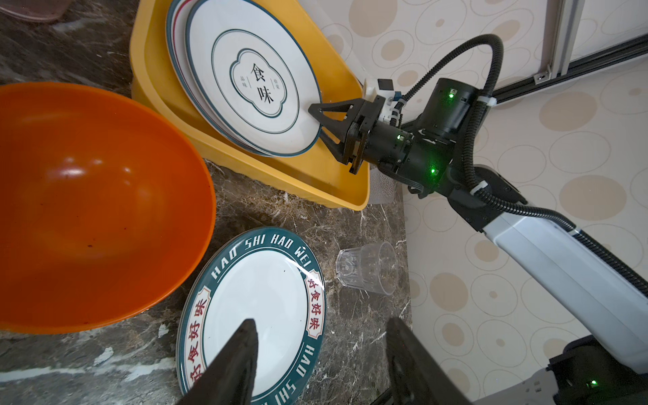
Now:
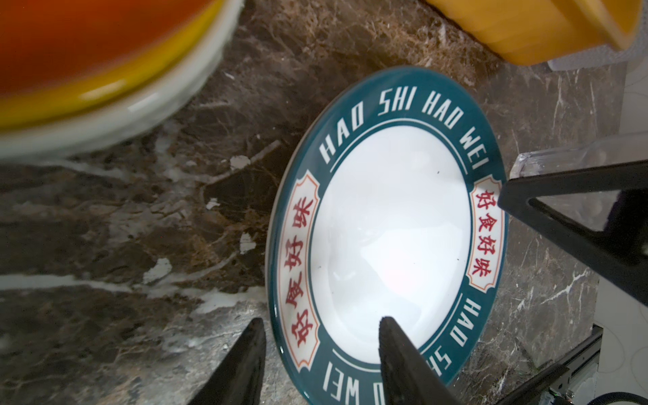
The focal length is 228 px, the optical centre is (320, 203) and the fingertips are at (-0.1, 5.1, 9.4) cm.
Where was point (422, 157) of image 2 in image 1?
[273, 264]
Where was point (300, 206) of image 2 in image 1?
[199, 304]
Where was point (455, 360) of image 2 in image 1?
[298, 387]
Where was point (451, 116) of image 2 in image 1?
[287, 242]
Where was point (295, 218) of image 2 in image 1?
[196, 311]
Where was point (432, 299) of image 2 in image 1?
[285, 348]
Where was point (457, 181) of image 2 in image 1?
[296, 274]
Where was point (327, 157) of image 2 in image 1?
[215, 276]
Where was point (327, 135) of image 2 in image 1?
[216, 266]
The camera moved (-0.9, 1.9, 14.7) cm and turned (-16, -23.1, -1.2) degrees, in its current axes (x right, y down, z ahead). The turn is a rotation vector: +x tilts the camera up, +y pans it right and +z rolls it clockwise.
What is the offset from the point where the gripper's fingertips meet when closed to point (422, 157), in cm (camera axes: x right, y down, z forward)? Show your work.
Match in image 1: (273, 264)
Lens distortion: small
Corrected for the turn = (273, 264) rotated by (16, 23.1, 1.2) degrees = (366, 198)
Shift in x = 366 − 422 = -56 px
Pixels from centre = 366 − 320 = 46 px
Depth = (focal length × move right − pixels from centre × move ahead) ÷ shift = (228 × (-0.9) − 46 × 14.7) ÷ (-56) = (-205.2 − 676.2) ÷ (-56) = -881.4 ÷ (-56) = 15.7 cm
Right of the camera ≈ 7.0 cm
Down from the camera ≈ -2.9 cm
Offset = (right, down, depth) − fingertips = (7.0, -2.9, 15.7) − (-0.1, 5.1, 9.4) = (7.1, -8.0, 6.3) cm
Between the fingers? no
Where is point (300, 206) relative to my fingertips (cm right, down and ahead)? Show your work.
Match in image 1: (199, 304)
Lens distortion: small, but non-square pixels can throw off triangulation
Depth ≈ 10.4 cm
Right of the camera = (x − centre x) × depth ÷ focal length = (300 − 320) × 10.4 ÷ 228 = -0.9 cm
Down from the camera = (y − centre y) × depth ÷ focal length = (206 − 203) × 10.4 ÷ 228 = 0.1 cm
Offset = (right, down, depth) − fingertips = (-0.9, 0.1, 10.4) − (-0.1, 5.1, 9.4) = (-0.8, -5.0, 1.0) cm
Between the fingers? no
